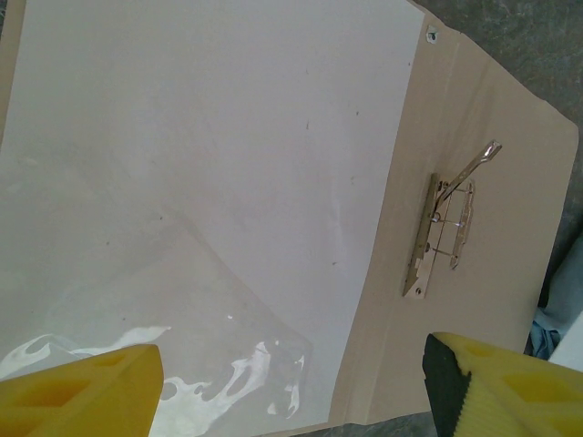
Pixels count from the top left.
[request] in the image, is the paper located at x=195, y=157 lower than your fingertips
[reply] No.
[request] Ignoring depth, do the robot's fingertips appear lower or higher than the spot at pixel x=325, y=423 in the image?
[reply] The robot's fingertips are higher in the image.
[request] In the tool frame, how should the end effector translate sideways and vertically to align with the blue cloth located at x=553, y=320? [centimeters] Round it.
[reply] The sideways and vertical offset from the gripper's axis to the blue cloth located at x=553, y=320 is 28 centimeters right and 19 centimeters down.
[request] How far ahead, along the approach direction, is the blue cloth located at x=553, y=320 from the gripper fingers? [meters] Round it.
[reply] 0.23 meters ahead.
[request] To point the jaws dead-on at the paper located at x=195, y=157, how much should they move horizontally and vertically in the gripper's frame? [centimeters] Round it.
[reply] To center the paper located at x=195, y=157 on the tool axis, the gripper moves 5 centimeters left and 2 centimeters up.
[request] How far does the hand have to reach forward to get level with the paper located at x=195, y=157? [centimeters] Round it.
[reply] Around 11 centimeters to go.
